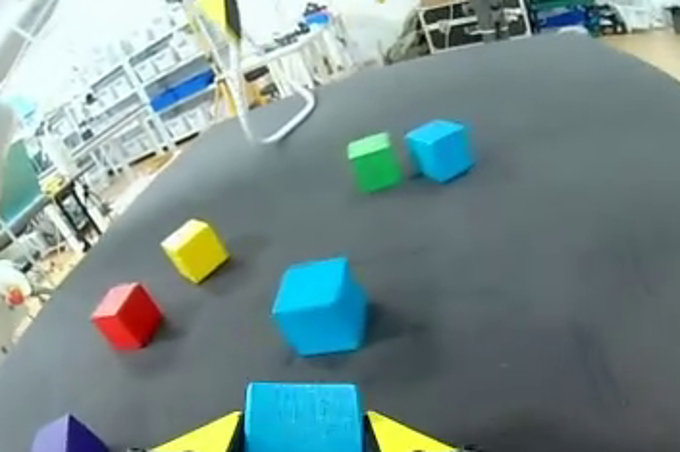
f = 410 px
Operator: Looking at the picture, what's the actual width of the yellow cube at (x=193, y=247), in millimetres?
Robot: Approx. 33mm
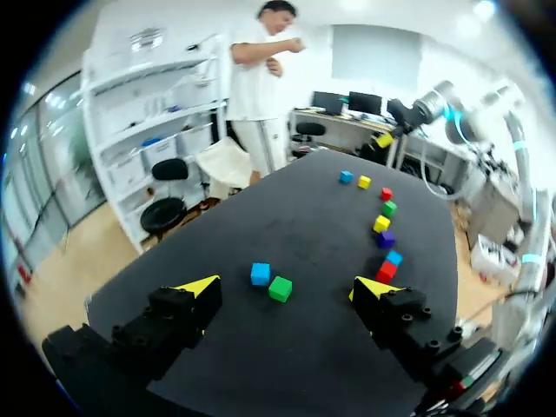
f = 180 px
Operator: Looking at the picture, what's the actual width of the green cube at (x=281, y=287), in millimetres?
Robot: Approx. 35mm
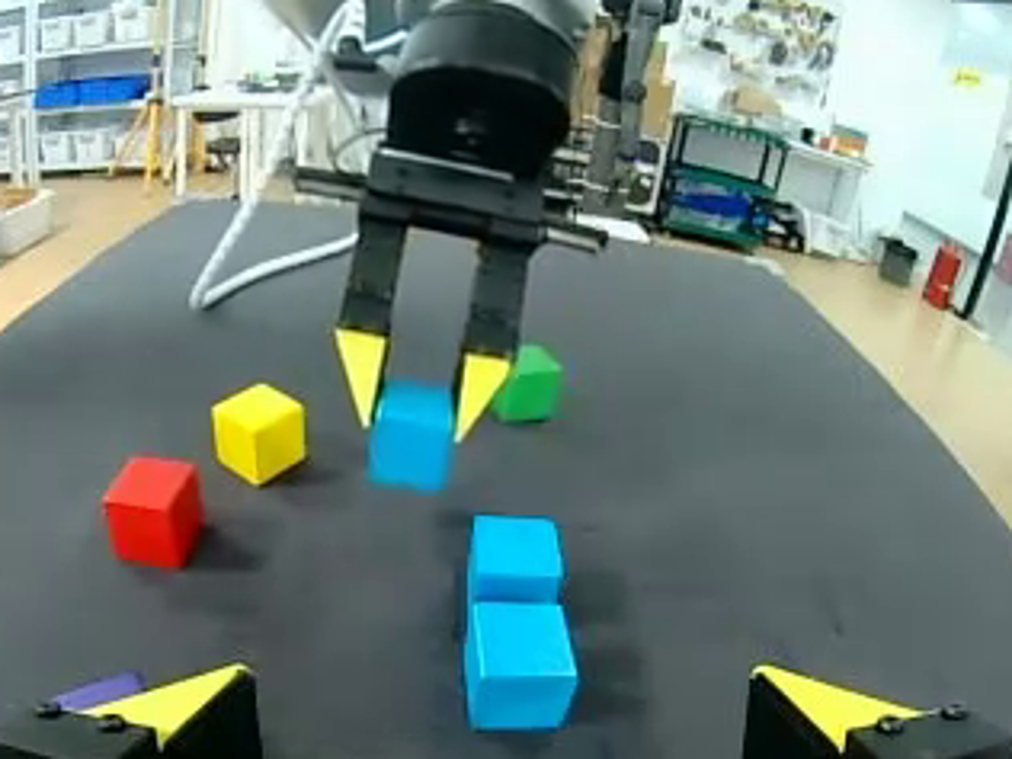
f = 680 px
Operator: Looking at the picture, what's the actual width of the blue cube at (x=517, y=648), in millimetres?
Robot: Approx. 32mm
